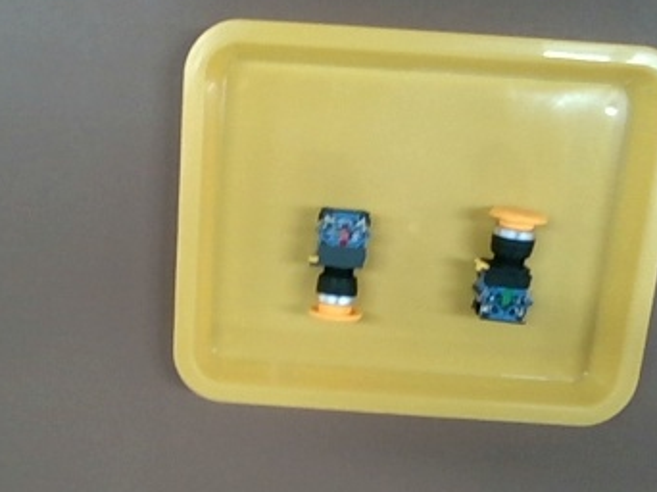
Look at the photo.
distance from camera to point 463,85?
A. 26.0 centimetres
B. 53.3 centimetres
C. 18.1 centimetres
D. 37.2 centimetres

B

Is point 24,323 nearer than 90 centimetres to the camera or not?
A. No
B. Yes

B

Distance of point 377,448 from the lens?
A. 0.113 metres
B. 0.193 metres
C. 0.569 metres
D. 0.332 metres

C

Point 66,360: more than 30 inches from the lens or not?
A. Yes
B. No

B

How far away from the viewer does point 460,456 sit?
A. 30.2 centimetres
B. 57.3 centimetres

B

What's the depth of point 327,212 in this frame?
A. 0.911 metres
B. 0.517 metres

B

